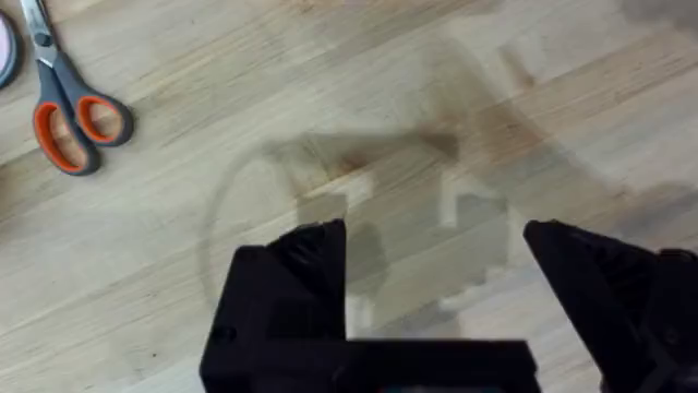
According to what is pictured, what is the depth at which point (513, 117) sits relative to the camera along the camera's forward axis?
1.162 feet

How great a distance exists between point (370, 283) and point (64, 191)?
287 millimetres

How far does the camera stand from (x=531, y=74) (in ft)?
1.157

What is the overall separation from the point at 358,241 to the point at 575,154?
0.687 ft

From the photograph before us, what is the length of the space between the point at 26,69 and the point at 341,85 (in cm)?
28.0

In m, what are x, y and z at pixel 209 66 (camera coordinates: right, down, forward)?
(-0.120, -0.119, 0.352)

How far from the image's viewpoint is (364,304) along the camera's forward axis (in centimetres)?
36.1

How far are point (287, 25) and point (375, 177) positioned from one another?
0.155 metres

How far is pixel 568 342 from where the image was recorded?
1.191 feet

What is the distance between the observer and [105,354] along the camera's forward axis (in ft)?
1.186

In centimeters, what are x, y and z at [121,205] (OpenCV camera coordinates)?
(-20.1, 0.5, 35.7)

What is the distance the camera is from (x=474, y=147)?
355 millimetres

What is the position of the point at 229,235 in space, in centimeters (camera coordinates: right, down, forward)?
(-10.5, 3.1, 35.8)

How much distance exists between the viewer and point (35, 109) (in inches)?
13.43

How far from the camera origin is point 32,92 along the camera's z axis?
0.353 m

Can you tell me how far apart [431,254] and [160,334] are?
0.840 feet

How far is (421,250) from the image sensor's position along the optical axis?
1.177 ft

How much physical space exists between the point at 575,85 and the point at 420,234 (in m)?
0.190
